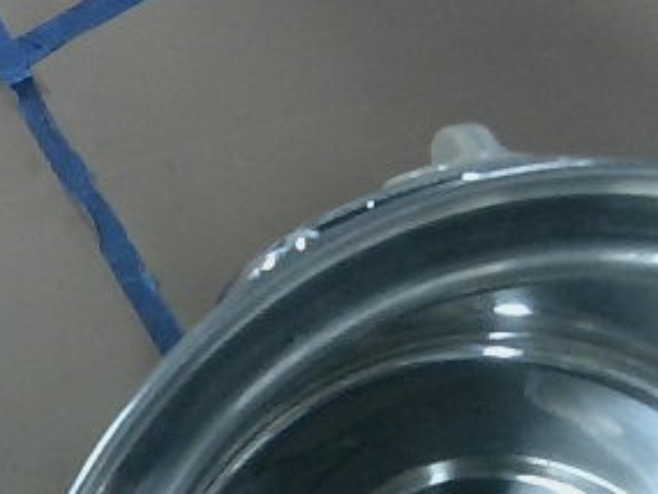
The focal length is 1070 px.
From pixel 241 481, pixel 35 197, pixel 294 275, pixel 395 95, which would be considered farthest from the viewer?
pixel 395 95

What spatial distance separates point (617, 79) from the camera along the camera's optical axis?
1.190 feet

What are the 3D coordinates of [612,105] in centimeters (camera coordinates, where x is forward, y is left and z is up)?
(36.0, -9.0, 4.4)

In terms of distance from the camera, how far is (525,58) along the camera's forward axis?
360 mm

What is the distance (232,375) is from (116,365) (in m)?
0.13

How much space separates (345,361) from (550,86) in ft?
0.56

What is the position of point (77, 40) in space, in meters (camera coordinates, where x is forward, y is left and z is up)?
(0.340, 0.080, 0.065)

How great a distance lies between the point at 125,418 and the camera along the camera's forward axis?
0.19 metres

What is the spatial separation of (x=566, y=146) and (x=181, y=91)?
0.12 metres

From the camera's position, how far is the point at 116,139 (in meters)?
0.33

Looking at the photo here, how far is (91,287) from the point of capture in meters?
0.32

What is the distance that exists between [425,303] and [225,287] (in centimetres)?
12.3

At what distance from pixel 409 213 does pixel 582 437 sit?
0.09 metres

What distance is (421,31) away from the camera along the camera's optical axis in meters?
0.36

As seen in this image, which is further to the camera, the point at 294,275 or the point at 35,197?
the point at 35,197

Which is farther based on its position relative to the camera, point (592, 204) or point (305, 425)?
point (305, 425)

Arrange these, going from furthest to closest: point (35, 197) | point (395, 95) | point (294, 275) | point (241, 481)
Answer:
point (395, 95), point (35, 197), point (241, 481), point (294, 275)

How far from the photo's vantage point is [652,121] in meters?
0.36

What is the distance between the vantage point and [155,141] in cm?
33.6

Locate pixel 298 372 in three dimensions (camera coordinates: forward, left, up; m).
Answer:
(0.211, 0.006, -0.025)

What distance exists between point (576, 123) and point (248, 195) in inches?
4.24

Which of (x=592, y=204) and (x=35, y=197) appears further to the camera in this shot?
(x=35, y=197)

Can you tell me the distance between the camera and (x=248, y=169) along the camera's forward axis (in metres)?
0.34
